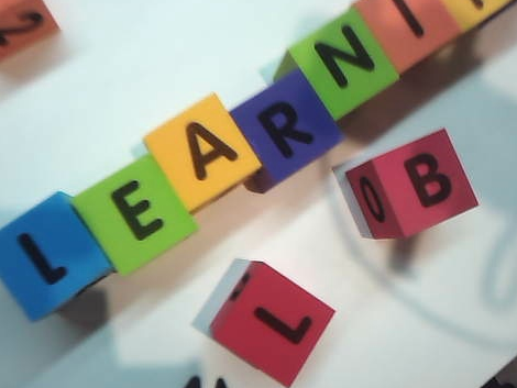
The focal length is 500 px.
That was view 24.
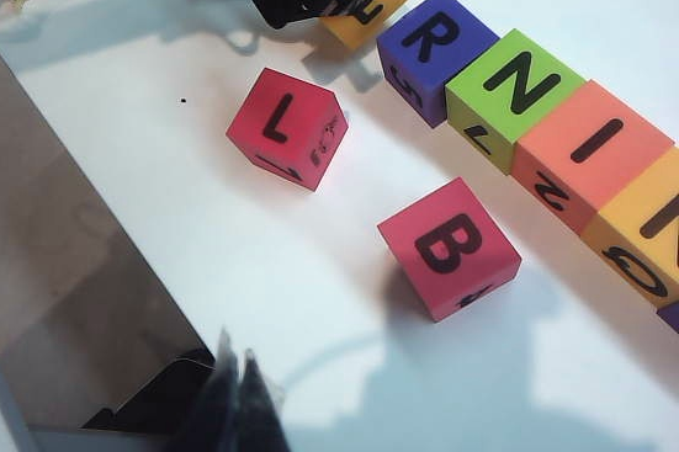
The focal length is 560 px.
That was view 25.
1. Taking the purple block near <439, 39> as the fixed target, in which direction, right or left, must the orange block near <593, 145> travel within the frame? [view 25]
left
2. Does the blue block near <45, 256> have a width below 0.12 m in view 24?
yes
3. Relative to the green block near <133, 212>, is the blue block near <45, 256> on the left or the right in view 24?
left
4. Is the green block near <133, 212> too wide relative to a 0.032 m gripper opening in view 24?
yes
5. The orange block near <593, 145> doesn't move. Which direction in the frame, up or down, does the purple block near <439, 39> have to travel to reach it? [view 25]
down
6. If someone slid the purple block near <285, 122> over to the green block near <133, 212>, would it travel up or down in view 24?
down
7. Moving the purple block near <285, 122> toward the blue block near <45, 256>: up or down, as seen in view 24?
down
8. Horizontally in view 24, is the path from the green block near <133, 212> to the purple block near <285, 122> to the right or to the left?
right
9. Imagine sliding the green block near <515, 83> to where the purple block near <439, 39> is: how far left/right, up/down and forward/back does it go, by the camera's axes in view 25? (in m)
left by 0.035 m / up by 0.028 m / forward by 0.022 m
